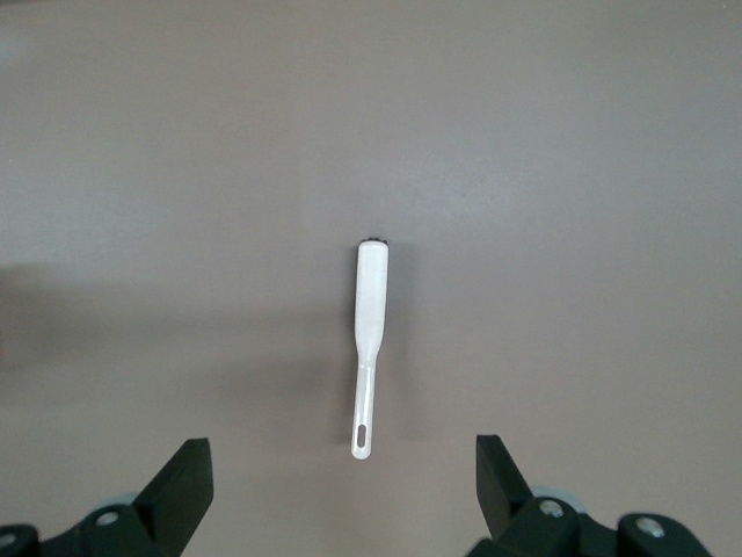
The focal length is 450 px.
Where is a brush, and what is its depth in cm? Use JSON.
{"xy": [371, 303], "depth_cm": 58.3}
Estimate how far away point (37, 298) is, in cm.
64.2
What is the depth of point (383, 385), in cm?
64.0
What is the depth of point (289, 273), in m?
0.630
